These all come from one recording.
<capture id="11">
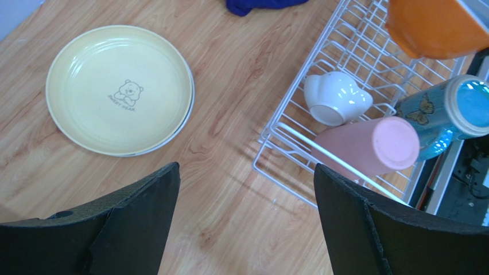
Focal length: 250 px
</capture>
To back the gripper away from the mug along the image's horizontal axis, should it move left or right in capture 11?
Left.

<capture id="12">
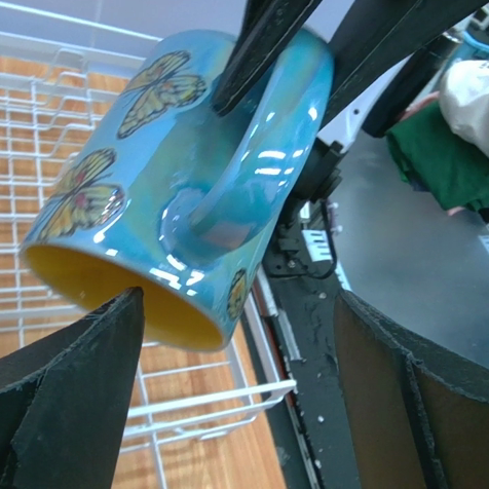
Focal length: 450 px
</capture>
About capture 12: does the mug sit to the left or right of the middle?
Left.

